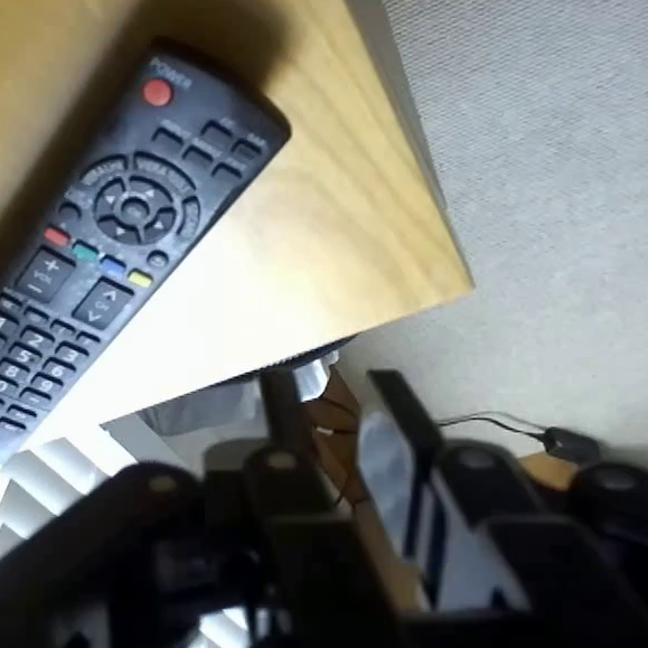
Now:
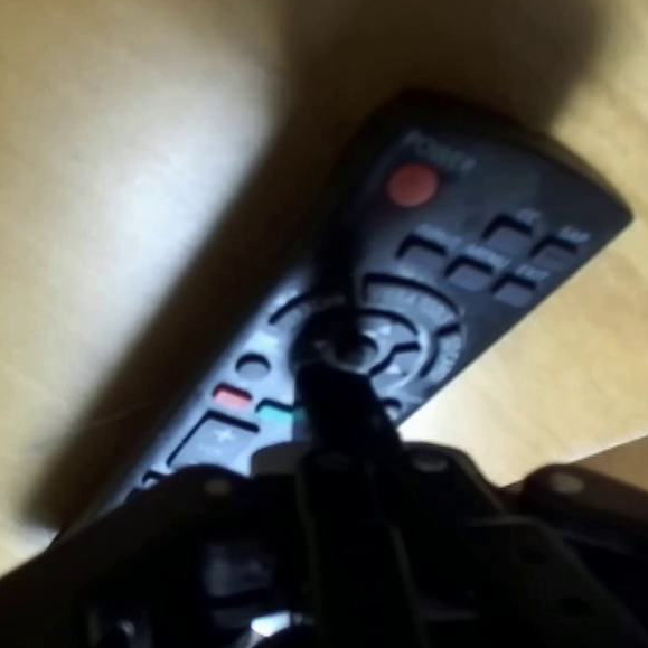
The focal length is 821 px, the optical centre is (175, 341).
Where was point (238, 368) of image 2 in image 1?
[60, 212]
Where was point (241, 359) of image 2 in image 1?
[61, 205]
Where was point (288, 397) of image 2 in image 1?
[93, 241]
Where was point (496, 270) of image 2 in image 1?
[213, 158]
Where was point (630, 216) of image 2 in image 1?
[289, 132]
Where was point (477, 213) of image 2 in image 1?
[197, 116]
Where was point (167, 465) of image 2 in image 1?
[14, 288]
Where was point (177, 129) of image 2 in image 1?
[34, 50]
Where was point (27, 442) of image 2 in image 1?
out of view
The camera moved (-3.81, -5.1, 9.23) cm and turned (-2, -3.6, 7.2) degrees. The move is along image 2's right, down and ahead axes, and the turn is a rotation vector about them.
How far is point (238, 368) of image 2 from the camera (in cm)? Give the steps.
In image 1: (60, 212)
Lens distortion: small
With the camera's turn undone = (60, 212) rotated by (2, 3.6, -7.2) degrees = (95, 196)
Disparity in y = 196 - 368 = -172 px
Pixels from centre = 196 - 341 = -145 px
Depth = (focal length * move down - pixels from centre * move ahead) / disparity = (821 * (-5.1) - (-145) * 9.23) / (-172) = (-4187.1 - (-1338.35)) / (-172) = -2848.75 / (-172) = 16.6 cm
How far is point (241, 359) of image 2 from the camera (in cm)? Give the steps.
In image 1: (61, 205)
Lens distortion: small
With the camera's turn undone = (61, 205) rotated by (2, 3.6, -7.2) degrees = (95, 189)
Disparity in y = 189 - 359 = -170 px
Pixels from centre = 189 - 341 = -152 px
Depth = (focal length * move down - pixels from centre * move ahead) / disparity = (821 * (-5.1) - (-152) * 9.23) / (-170) = (-4187.1 - (-1402.96)) / (-170) = -2784.14 / (-170) = 16.4 cm
